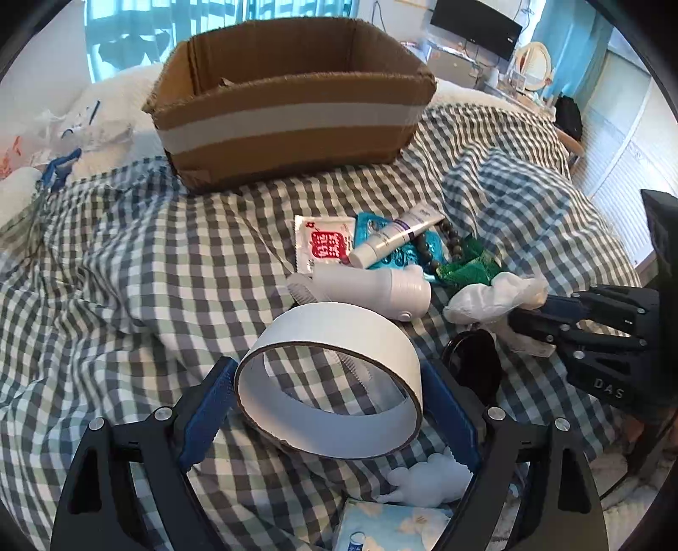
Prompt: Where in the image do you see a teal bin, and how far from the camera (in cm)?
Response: I can't tell, because I don't see any teal bin.

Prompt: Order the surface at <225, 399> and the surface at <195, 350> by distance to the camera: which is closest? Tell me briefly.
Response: the surface at <225, 399>

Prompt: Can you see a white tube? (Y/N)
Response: Y

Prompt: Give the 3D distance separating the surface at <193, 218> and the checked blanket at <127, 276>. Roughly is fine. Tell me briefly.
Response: roughly 8 cm

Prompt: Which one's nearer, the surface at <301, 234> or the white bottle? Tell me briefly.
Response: Should be the white bottle.

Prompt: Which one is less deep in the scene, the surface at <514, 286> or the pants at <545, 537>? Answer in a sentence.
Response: I don't see the pants anywhere in the frame.

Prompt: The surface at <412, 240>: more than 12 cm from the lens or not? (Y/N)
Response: Y

